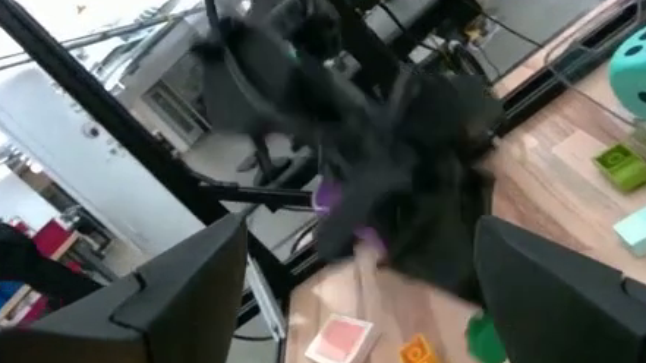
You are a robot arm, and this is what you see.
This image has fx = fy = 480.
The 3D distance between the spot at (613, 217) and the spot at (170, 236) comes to 4171 mm.
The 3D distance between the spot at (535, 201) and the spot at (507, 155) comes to 123 mm.
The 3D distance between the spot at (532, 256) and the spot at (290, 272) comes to 757 mm.
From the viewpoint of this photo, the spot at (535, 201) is 559 mm away.
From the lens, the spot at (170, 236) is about 4270 mm away.
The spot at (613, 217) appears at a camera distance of 463 mm.
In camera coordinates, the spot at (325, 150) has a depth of 319 mm.
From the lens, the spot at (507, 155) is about 667 mm away.
